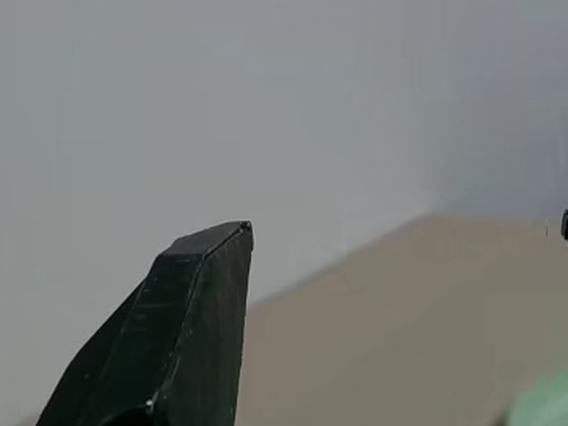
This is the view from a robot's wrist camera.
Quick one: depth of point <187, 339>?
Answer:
0.071 m
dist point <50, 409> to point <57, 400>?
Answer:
0.001 m
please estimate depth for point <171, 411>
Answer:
0.066 m
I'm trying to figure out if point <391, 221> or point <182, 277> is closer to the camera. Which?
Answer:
point <182, 277>
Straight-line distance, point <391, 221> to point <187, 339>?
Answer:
0.798 m
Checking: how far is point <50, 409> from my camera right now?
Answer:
0.067 m
